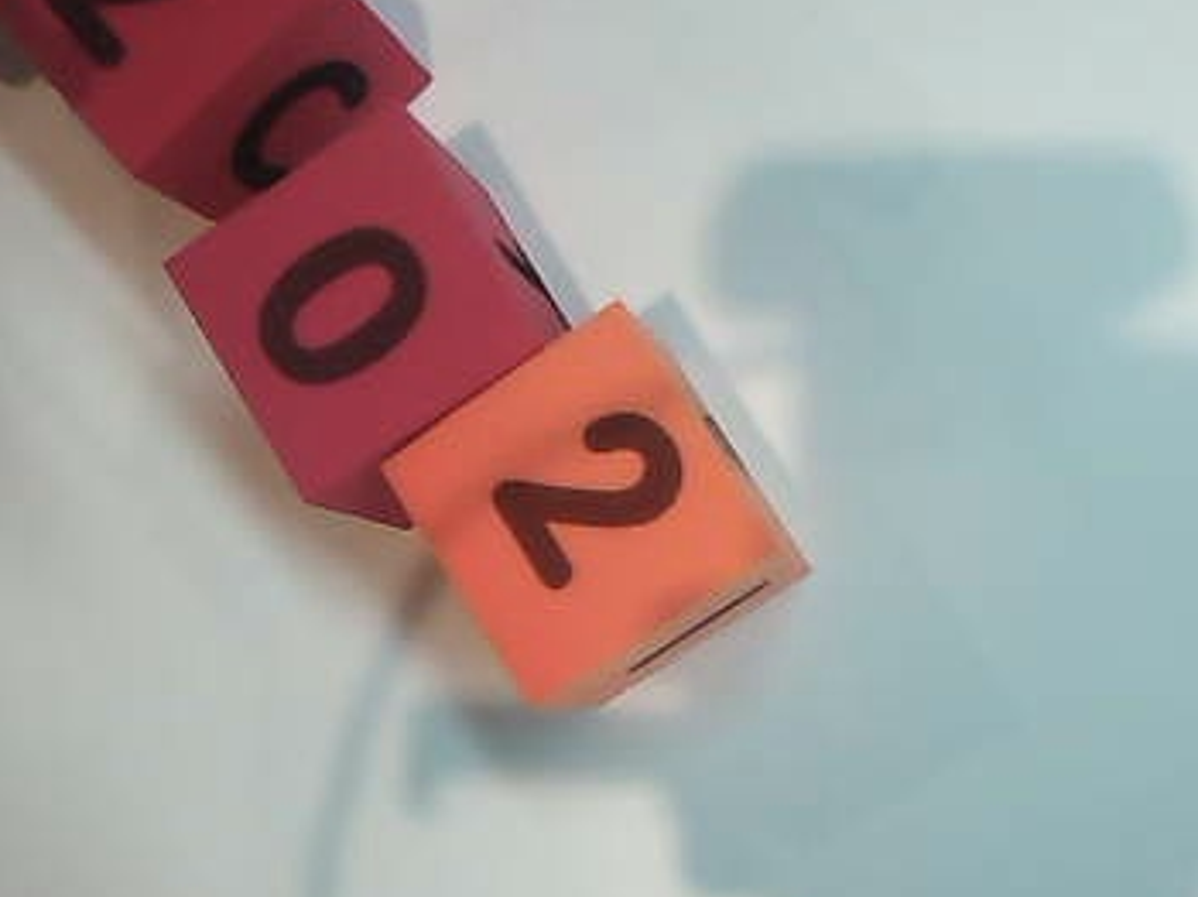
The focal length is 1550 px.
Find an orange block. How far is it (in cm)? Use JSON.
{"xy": [597, 525], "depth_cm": 25.8}
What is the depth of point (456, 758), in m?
0.312
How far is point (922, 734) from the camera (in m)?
0.298
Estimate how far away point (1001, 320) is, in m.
0.299
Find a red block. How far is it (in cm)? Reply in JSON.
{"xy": [179, 11], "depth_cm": 27.9}
